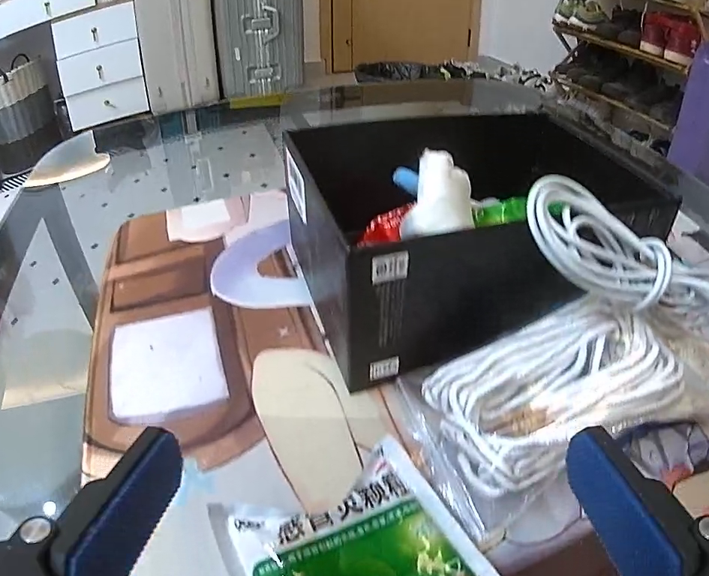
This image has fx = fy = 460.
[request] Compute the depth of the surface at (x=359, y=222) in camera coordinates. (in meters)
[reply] 0.266
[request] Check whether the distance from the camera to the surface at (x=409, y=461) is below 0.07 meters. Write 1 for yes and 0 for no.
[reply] 0
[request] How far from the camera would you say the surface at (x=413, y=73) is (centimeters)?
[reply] 125.9
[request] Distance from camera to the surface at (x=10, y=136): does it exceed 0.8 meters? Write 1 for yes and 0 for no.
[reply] 1
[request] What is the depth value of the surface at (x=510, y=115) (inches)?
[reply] 10.1
